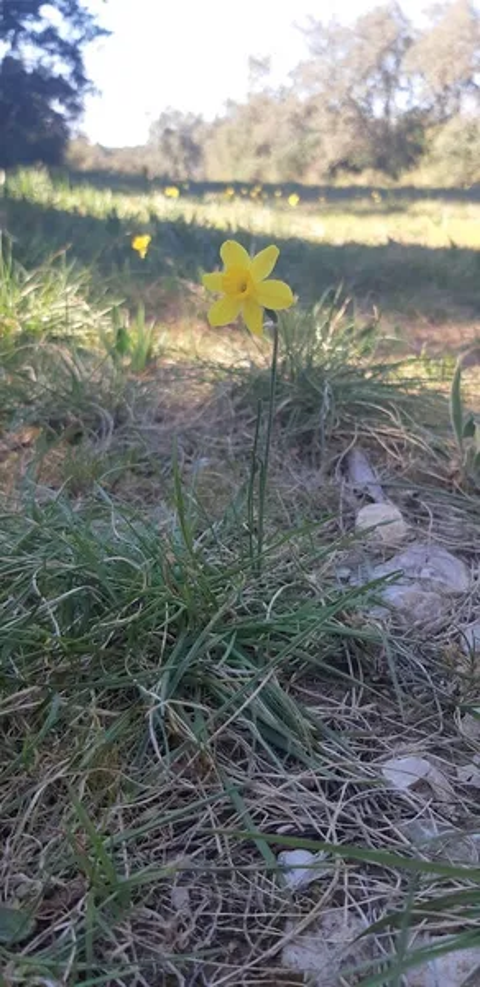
How far apart, point to point, are the green leaf at [457, 405] and the yellow flower at [245, 287]? Use cm.
25.1 cm
What depth would a depth sensor at the camera report for pixel [388, 734]? Use cm.
49.7 cm
What's the 3D distance the green flower stem at [267, 449] to pixel [466, 494]? Use cm.
23.5 cm
From where this photo was taken, how far away is the green leaf at [457, 405]? Use cm.
71.2 cm
Quick one: depth of the yellow flower at [245, 287]? Use cm.
50.3 cm
Estimate the camera's range to the green flower stem at [267, 449]. Use cm.
50.6 cm
